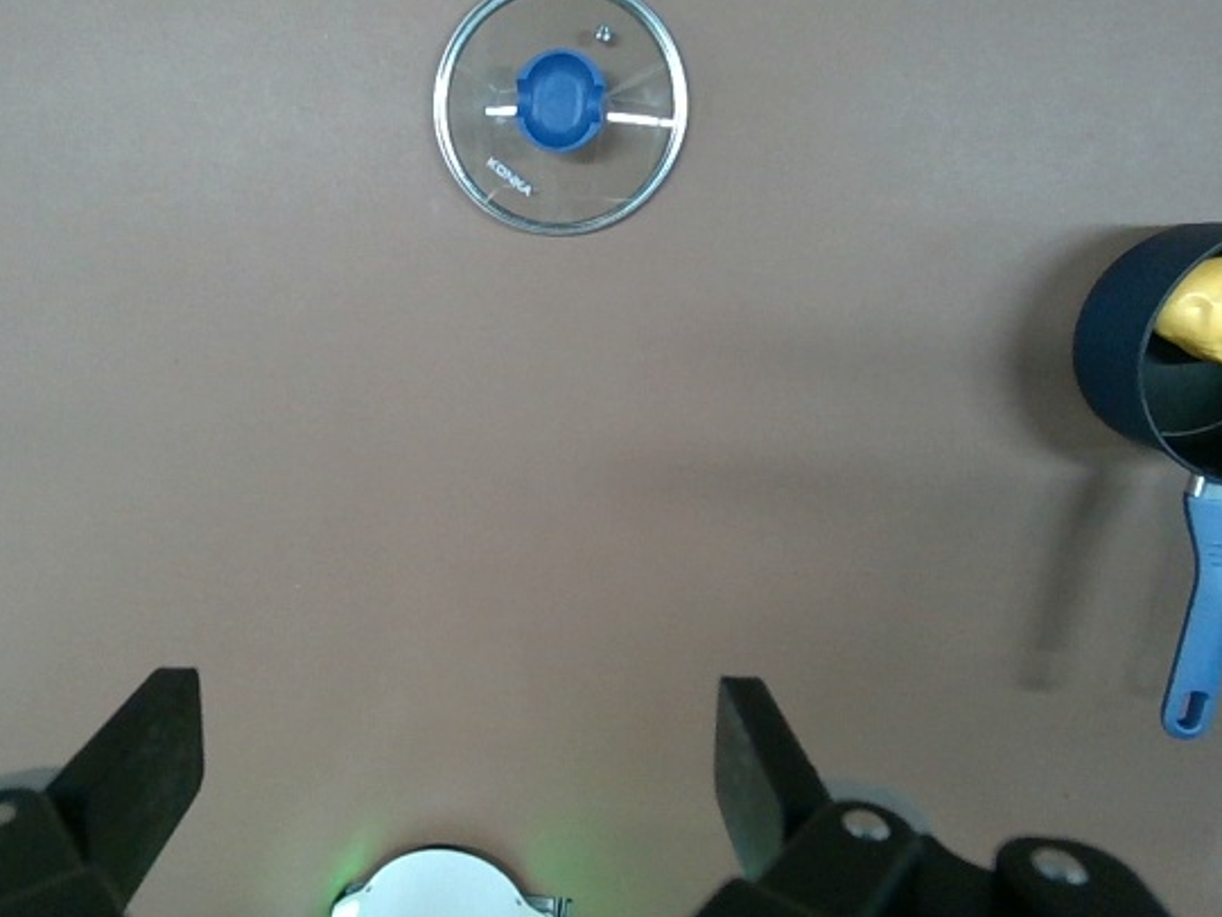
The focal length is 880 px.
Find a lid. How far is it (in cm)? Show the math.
Pixel: (559, 105)
Opposite edges: (434, 105), (685, 105)
Apparent size = 685 − 434 = 251 px
Actual size ≈ 17.1 cm
Distance = focal length × actual size / apparent size = 880 × 17.1 / 251 = 60.0 cm
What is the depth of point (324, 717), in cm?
70.7
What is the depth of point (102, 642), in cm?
70.1
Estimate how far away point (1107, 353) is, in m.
0.576
